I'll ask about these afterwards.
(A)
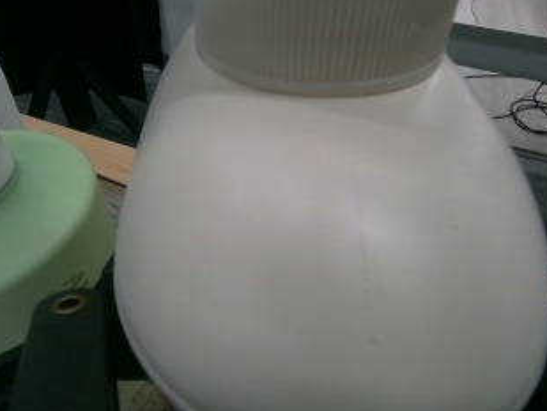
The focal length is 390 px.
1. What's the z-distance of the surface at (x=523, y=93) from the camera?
178.6 cm
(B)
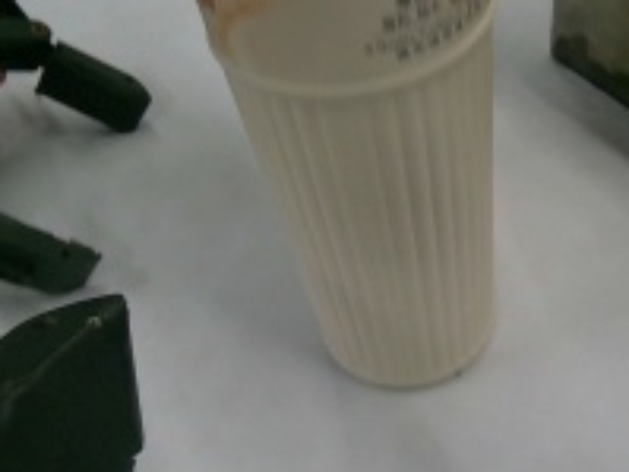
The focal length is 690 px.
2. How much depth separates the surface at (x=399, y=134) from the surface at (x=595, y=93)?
13.0 cm
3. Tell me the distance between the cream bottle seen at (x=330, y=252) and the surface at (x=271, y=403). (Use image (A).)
2.3 cm
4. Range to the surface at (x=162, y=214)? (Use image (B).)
27.5 cm
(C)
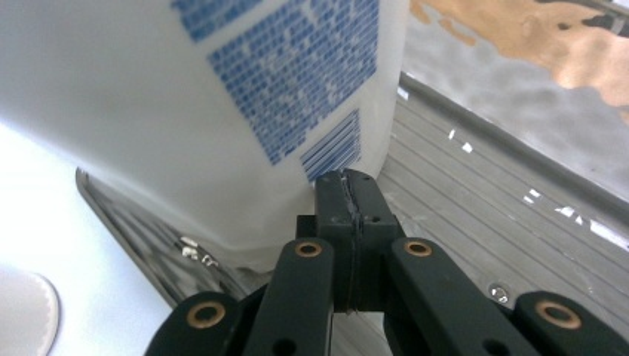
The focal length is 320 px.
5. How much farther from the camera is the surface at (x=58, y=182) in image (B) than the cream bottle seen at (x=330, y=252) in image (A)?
24.1 cm
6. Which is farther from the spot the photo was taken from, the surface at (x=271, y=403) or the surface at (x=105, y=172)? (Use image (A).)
the surface at (x=105, y=172)
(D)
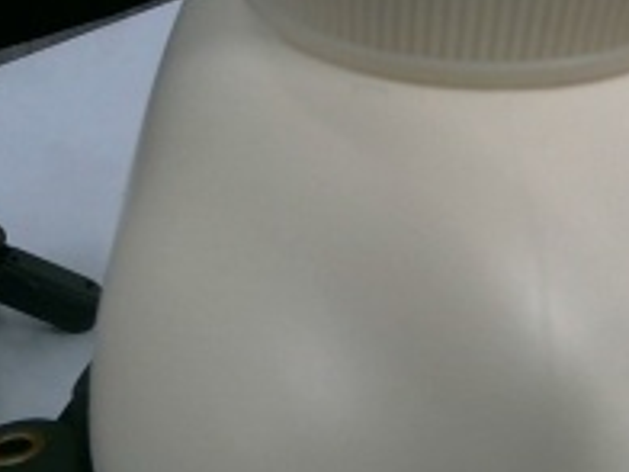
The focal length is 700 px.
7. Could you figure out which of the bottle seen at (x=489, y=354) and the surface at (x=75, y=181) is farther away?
the surface at (x=75, y=181)
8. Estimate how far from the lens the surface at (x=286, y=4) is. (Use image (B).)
11.9 cm
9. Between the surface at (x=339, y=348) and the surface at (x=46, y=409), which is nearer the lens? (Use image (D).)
the surface at (x=339, y=348)
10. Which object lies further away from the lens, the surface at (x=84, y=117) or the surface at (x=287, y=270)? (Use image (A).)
the surface at (x=84, y=117)
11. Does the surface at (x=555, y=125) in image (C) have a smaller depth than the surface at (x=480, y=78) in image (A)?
yes
